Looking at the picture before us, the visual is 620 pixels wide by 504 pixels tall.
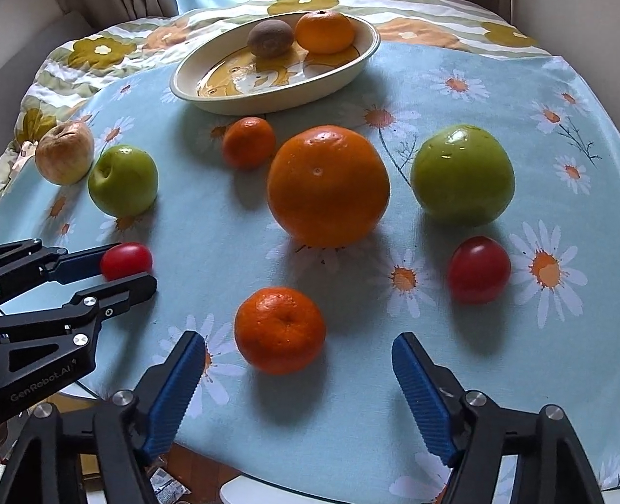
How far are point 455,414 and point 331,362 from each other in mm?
74

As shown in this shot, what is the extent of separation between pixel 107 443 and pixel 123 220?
0.193m

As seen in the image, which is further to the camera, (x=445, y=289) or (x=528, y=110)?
(x=528, y=110)

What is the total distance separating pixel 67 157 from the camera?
207 millimetres

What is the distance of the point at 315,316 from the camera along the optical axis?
12.3 cm

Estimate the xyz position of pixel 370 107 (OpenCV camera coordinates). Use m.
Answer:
(0.048, -0.112, 0.212)

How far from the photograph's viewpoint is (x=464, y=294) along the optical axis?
0.124m

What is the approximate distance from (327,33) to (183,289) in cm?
24.8

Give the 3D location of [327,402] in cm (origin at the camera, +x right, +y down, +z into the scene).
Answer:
(0.8, 6.8, 12.4)

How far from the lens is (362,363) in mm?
130

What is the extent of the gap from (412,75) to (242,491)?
31.8cm

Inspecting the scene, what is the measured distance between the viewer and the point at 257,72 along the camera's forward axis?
255 millimetres

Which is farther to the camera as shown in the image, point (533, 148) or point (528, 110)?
point (528, 110)

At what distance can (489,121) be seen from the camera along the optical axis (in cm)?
19.1

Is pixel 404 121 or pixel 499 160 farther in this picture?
pixel 404 121

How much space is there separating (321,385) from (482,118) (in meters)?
0.223

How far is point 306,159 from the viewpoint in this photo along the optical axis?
0.127 metres

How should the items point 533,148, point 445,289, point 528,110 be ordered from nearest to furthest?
point 445,289 → point 533,148 → point 528,110

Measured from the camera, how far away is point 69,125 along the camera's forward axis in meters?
0.210

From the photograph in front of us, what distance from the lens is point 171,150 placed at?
22.8 cm

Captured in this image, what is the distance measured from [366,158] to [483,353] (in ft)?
0.351

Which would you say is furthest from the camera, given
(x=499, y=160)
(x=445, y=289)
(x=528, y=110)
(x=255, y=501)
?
(x=528, y=110)

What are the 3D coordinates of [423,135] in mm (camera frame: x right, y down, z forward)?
(81, -82, 191)
